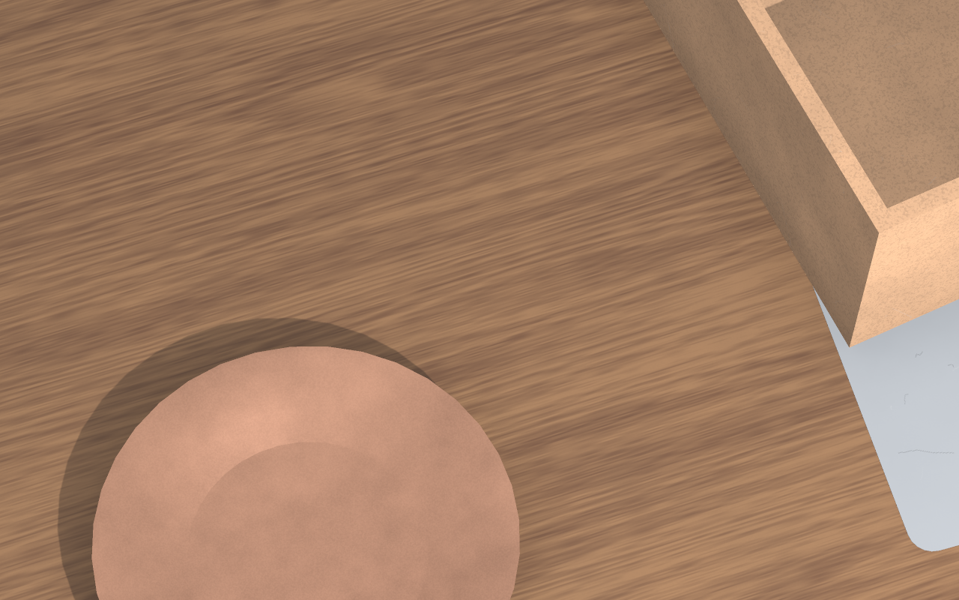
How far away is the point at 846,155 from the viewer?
1.424 metres

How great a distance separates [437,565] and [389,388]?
0.091 metres

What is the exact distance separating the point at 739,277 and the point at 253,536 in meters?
0.276

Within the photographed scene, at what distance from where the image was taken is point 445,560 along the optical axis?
4.770 feet

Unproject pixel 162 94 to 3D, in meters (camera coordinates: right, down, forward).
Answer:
(-0.162, -0.105, 1.576)

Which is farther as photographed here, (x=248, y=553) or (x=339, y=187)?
(x=339, y=187)

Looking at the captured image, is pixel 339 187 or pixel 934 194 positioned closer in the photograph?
pixel 934 194

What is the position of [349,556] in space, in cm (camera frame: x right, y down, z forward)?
(-6.2, 12.1, 145.8)

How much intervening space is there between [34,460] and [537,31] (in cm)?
34.5

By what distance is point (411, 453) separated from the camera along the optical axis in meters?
1.477

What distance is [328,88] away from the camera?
1.578 meters

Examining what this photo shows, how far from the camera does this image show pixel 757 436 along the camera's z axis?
1.491 m

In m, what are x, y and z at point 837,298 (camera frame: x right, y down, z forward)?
(0.174, -0.001, 1.500)

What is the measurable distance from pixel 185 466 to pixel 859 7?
0.428 metres

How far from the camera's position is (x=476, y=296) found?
5.003 feet

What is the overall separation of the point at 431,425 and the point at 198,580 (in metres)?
0.134

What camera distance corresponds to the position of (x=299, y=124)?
61.75 inches

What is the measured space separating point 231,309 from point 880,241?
0.326m

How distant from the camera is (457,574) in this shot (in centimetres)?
144.8

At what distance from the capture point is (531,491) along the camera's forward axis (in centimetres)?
147.8
